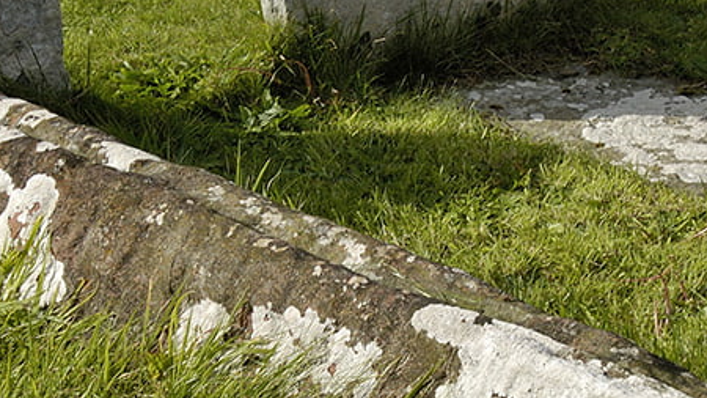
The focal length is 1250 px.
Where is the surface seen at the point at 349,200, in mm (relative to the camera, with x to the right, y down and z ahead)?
(-11, 6, 3791)

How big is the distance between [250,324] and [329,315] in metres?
0.18

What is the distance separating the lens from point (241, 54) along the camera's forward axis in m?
4.99

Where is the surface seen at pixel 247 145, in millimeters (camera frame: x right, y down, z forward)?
(-363, -182, 4318)

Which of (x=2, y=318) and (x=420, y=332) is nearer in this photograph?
(x=420, y=332)

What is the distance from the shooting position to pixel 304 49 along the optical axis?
5.00 meters

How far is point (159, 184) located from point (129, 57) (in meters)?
2.35

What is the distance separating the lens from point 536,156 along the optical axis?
4218 millimetres

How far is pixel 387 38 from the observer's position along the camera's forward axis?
17.3 feet

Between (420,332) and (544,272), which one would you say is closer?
(420,332)

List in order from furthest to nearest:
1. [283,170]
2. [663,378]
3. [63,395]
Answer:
1. [283,170]
2. [63,395]
3. [663,378]

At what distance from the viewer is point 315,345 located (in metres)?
2.29

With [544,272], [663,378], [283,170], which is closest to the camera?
[663,378]

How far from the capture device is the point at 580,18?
18.9ft

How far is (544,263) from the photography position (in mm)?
3430

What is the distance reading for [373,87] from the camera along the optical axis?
5038 mm

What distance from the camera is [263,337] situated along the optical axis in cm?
238

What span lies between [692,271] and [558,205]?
0.62 metres

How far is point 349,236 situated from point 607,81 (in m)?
2.82

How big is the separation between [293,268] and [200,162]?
1735 millimetres

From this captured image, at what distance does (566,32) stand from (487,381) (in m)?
3.82

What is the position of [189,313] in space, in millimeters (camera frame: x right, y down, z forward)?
(-327, 230, 2497)

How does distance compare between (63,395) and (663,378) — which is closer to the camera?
(663,378)
